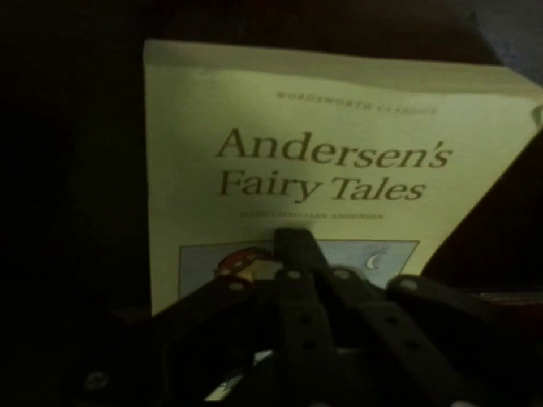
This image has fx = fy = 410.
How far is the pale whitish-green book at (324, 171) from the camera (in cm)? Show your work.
True size ≈ 12.6 cm
Edge pixels: (148, 176), (508, 166)
Apparent size = √((508 − 148)² + (176 − 166)²) = 360 px
Distance from the camera = focal length × true size / apparent size = 410 × 12.6 / 360 = 14.3 cm
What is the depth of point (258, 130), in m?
0.131
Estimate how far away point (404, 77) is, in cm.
12.9
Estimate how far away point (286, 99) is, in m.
0.123
